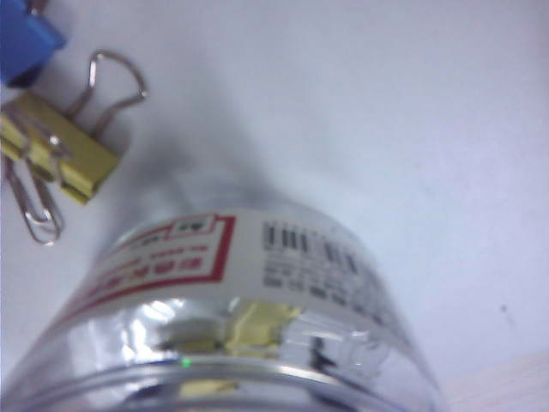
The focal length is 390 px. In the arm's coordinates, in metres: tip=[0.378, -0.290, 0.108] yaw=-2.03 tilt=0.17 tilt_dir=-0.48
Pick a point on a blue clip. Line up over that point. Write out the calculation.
Blue clip: pixel (29, 38)
Where the gripper would land: (251, 302)
Offset right in the image: about -0.046 m
Offset up in the image: about 0.072 m
Image right, in the arm's axes = (cos(yaw), sin(yaw)) = (cos(-2.03), sin(-2.03)) = (-0.443, -0.896)
Image up, in the arm's axes = (-sin(yaw), cos(yaw)) = (0.896, -0.443)
Move = offset right * image right + offset up * image up = -0.046 * (-0.443, -0.896) + 0.072 * (0.896, -0.443) = (0.085, 0.009) m
Goal = tip + move = (0.378, -0.290) + (0.085, 0.009) = (0.463, -0.281) m
Distance to move = sqrt(0.085^2 + 0.009^2) = 0.085 m
Already lined up (within 0.02 m)? 0.085 >= 0.02, so no
